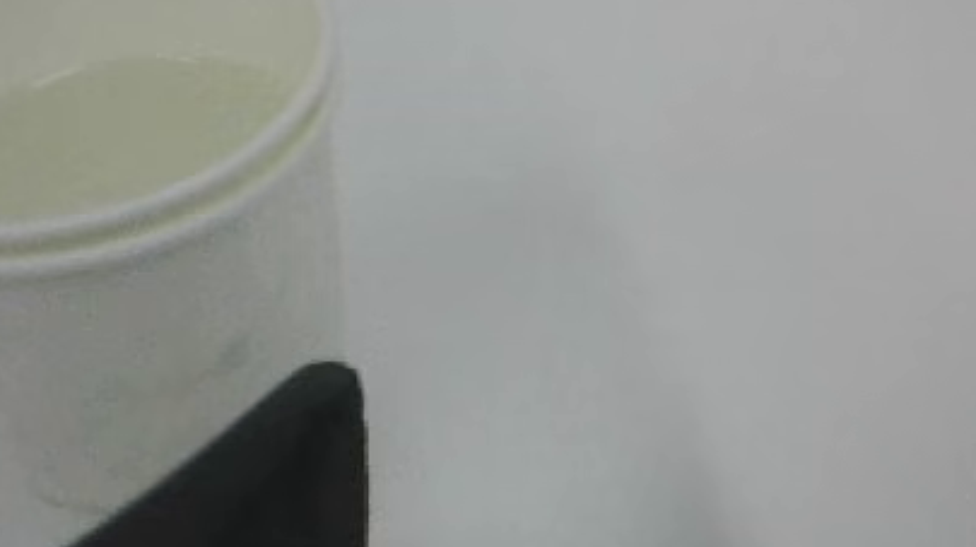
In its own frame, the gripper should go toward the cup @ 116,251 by 69 mm to the left and 7 mm up.
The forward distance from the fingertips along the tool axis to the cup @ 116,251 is 30 mm.
